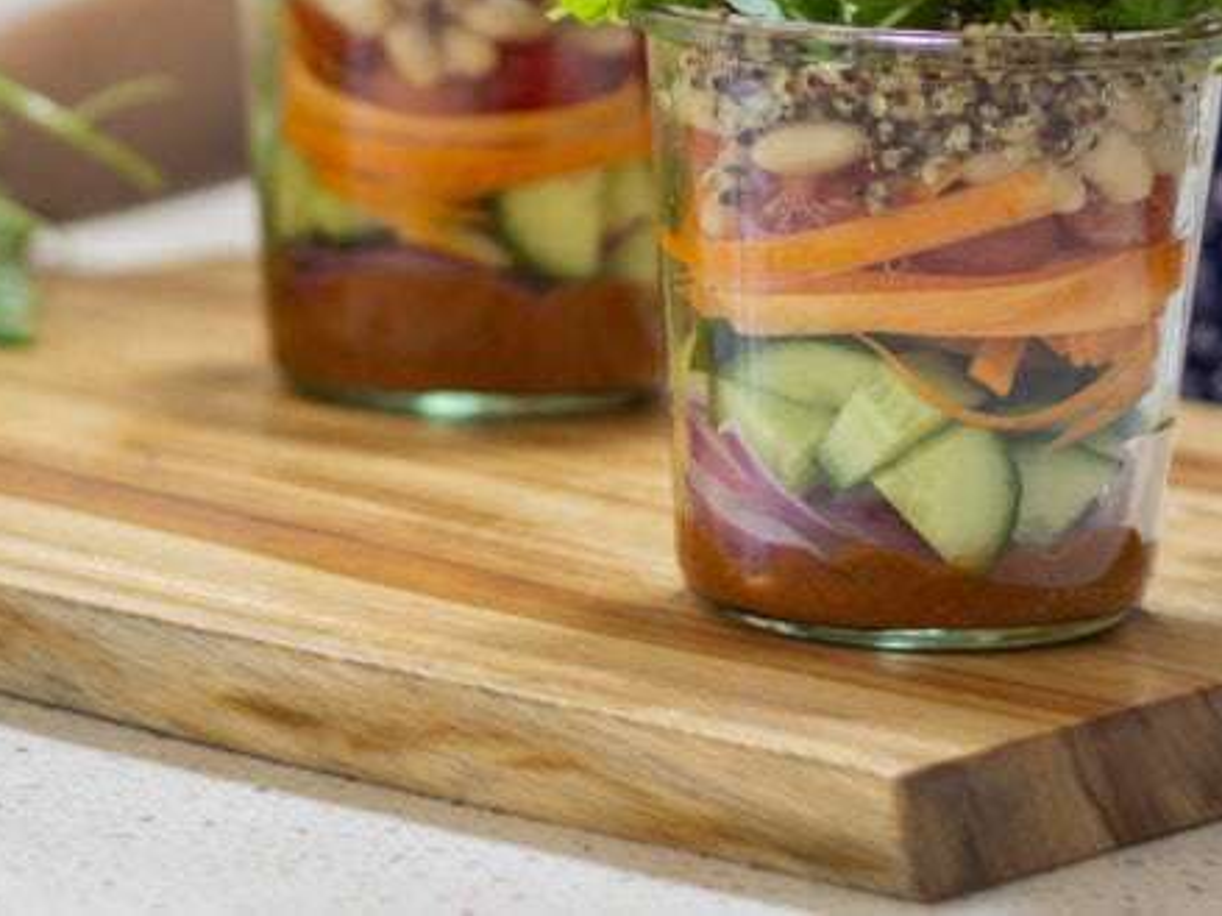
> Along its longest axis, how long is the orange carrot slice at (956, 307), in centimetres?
Roughly 8.5 centimetres.
